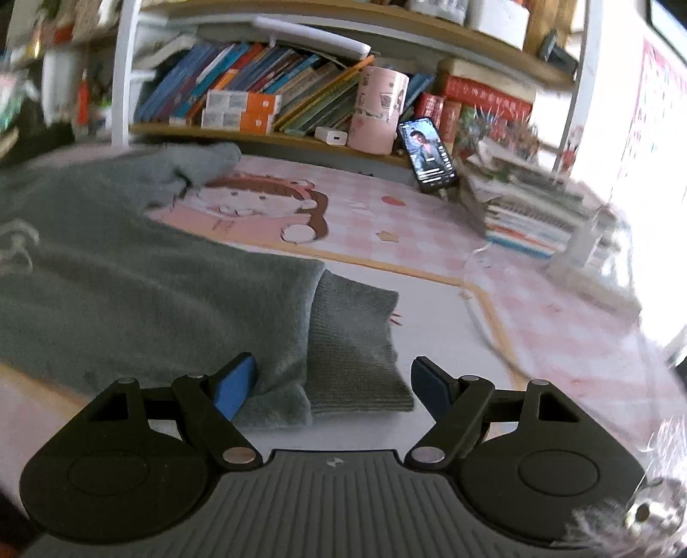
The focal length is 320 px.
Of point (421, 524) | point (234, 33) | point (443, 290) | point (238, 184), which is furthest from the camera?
point (234, 33)

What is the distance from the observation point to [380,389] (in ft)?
0.490

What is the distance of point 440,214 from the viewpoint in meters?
0.445

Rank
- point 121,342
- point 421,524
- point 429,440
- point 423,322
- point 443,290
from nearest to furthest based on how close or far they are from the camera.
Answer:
point 421,524
point 429,440
point 121,342
point 423,322
point 443,290

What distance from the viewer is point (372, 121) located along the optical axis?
19.87 inches

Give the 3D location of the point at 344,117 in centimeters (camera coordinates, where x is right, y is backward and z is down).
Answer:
(2.1, -57.3, -33.3)

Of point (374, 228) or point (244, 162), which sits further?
point (244, 162)

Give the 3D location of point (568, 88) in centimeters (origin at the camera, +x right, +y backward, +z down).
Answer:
(47.0, -41.5, -39.6)

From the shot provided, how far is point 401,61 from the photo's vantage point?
550 millimetres

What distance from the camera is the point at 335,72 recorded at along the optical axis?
0.540 meters

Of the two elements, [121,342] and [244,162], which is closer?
[121,342]

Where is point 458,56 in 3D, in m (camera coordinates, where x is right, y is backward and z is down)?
(0.254, -0.489, -0.465)

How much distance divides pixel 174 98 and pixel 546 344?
78.9 cm

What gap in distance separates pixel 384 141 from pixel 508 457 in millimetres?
563

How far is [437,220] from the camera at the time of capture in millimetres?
419

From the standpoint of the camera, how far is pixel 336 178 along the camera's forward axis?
495 millimetres

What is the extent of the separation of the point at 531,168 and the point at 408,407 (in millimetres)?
479

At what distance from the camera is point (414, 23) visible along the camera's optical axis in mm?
418

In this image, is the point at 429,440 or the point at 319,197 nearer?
the point at 429,440

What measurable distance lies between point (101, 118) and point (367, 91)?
0.646 m

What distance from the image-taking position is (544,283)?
0.325 m

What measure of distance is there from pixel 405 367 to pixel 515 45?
0.594 m

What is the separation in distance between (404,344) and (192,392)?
149 millimetres
